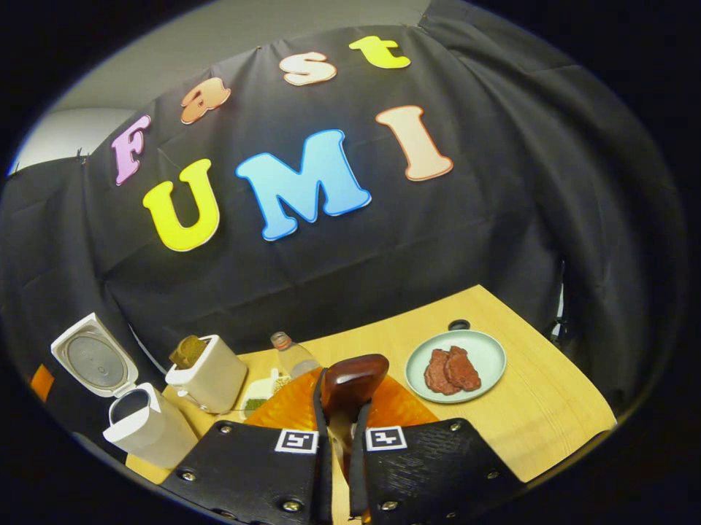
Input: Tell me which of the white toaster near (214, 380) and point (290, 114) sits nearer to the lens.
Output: the white toaster near (214, 380)
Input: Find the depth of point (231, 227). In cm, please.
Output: Around 67.6 cm.
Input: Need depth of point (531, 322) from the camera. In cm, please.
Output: Approximately 72.1 cm.
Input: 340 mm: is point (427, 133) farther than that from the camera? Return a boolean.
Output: true
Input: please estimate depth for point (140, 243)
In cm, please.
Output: Estimated at 64.6 cm.
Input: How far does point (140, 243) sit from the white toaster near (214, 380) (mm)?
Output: Roughly 682 mm in a straight line.
